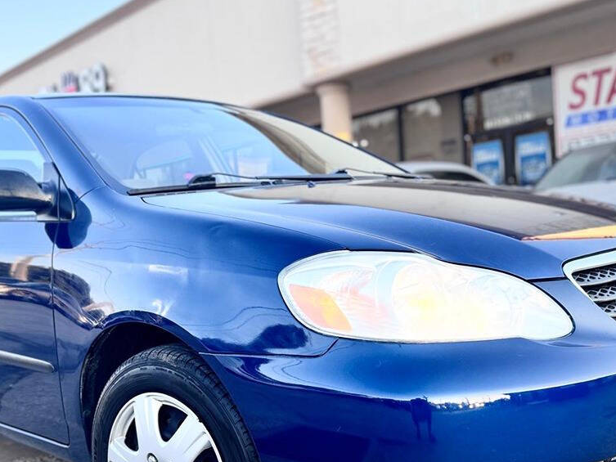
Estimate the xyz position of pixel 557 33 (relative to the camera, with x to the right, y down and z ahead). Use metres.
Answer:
(3.91, -3.09, 12.93)

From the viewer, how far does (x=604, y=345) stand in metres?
1.88

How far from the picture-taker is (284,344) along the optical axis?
1860mm

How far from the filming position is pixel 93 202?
2474mm

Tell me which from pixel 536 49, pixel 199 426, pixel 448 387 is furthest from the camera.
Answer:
pixel 536 49

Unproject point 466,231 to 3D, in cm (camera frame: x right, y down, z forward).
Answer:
(41, 0, 207)

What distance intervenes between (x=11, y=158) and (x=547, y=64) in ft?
37.8

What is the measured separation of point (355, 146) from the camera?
378cm

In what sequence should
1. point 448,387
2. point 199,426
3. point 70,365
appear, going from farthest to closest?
1. point 70,365
2. point 199,426
3. point 448,387

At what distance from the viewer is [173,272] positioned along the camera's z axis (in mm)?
2119

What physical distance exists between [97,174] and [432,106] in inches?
526

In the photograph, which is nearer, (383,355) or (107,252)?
(383,355)

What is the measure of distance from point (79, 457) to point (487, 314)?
4.67 feet

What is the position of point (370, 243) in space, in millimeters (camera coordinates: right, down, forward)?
(151, 31, 1966)

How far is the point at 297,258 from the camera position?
1934 millimetres

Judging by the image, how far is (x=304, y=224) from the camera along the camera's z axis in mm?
2072

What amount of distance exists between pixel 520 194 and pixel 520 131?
11.6m

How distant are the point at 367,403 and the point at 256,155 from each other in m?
1.57

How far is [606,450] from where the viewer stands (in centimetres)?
182

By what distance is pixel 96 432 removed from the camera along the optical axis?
233 cm

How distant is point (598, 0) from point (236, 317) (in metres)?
10.4

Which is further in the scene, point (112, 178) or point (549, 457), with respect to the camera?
point (112, 178)

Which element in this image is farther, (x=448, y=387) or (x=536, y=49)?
(x=536, y=49)
